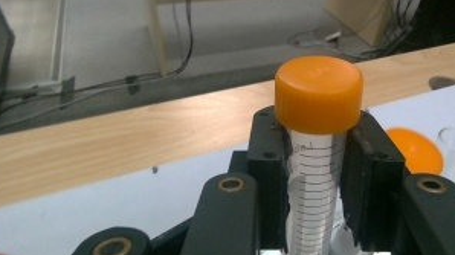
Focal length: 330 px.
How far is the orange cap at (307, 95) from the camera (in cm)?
8.4
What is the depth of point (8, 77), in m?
1.424
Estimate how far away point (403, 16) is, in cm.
176.2
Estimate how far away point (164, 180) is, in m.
0.241
